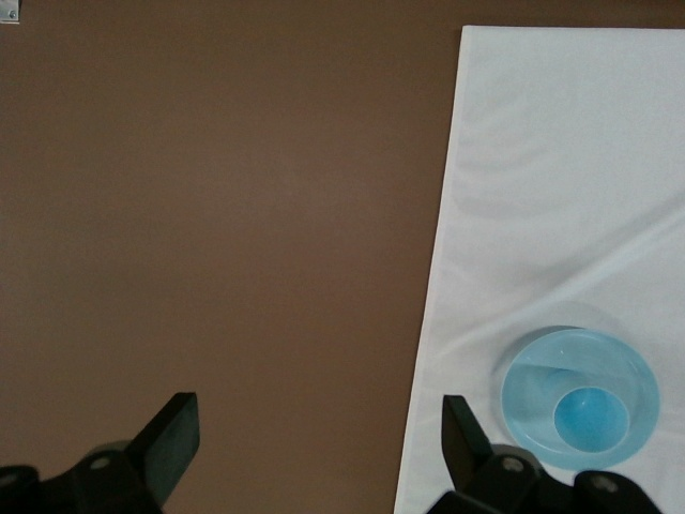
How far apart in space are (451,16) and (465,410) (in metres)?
0.534

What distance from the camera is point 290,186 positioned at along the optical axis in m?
0.575

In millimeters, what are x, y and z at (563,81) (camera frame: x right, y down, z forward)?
(266, -220, 503)

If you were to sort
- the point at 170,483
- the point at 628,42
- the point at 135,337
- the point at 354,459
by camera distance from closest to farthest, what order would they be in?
the point at 170,483 → the point at 628,42 → the point at 354,459 → the point at 135,337

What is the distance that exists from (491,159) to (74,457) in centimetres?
79.2

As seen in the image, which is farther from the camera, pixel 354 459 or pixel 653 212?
pixel 354 459

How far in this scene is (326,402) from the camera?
0.591 metres

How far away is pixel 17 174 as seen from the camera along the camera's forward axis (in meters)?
0.650

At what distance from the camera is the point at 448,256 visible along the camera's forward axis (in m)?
0.544

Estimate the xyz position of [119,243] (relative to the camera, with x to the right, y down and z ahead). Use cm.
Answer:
(-34.5, -2.7, 62.9)

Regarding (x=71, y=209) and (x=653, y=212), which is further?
(x=71, y=209)

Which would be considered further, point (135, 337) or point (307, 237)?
point (135, 337)

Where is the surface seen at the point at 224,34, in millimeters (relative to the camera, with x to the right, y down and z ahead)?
(-169, -316, 573)

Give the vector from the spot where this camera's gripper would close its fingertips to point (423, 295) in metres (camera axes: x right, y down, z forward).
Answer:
(0.114, -0.018, 0.390)

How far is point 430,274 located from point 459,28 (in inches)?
12.37

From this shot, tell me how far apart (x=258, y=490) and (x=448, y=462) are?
583 millimetres

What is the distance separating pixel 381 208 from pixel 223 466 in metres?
0.456

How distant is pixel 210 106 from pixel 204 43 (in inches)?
3.45

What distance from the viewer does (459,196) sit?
1.758 ft

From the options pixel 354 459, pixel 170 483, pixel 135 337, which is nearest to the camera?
pixel 170 483

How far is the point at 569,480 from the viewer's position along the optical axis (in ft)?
1.768

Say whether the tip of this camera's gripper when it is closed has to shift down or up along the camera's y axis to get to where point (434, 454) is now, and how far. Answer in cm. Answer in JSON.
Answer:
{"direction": "down", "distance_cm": 20.4}

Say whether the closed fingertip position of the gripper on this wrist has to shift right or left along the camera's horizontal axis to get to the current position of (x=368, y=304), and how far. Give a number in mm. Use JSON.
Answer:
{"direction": "right", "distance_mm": 42}

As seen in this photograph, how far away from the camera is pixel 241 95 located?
22.69 inches

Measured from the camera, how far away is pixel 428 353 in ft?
1.834

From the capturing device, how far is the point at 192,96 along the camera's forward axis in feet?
1.933

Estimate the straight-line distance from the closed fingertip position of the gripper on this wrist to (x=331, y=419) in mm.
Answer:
457
